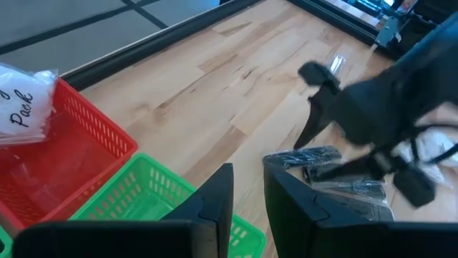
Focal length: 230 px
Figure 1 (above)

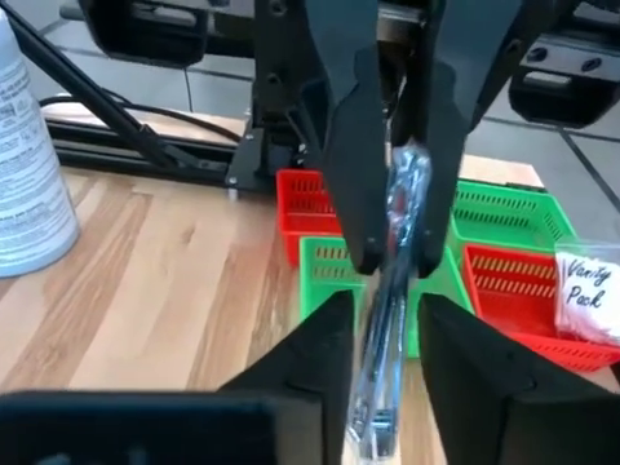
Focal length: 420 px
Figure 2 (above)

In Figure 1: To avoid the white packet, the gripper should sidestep right.
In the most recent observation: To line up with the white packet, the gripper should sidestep right.
